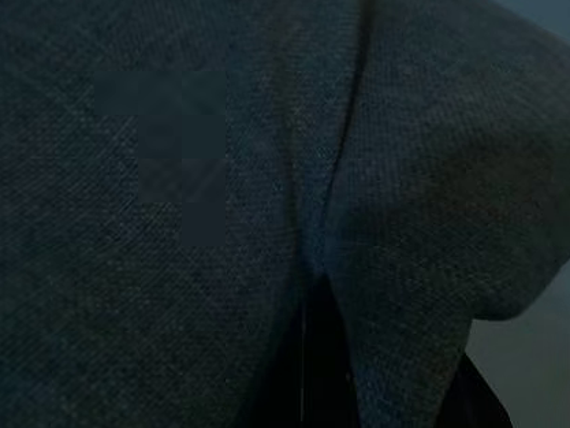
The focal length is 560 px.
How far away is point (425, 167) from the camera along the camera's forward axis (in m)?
0.09

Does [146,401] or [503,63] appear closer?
[146,401]

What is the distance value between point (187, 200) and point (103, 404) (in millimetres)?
34

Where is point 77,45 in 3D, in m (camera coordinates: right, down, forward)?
(-0.037, -0.030, 0.101)

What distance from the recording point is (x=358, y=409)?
70 millimetres

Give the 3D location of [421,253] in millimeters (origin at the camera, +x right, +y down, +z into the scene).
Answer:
(20, 6, 80)

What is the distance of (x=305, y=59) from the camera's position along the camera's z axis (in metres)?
0.11

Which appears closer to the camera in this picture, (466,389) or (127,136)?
(466,389)

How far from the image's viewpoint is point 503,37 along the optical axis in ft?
0.36

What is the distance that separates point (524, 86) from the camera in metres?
0.10

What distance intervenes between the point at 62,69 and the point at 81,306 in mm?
45

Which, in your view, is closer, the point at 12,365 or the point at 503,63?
the point at 12,365

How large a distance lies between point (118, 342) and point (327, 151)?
0.05 metres

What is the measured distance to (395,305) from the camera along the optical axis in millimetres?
76

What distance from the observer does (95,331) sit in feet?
0.25

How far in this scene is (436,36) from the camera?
109 millimetres

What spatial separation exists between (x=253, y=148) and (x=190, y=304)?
0.102 ft

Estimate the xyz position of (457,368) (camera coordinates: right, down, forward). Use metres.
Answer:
(0.022, 0.020, 0.070)

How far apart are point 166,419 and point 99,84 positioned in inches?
2.27

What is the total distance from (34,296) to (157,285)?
0.053 feet

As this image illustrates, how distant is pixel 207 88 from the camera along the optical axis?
4.09 inches
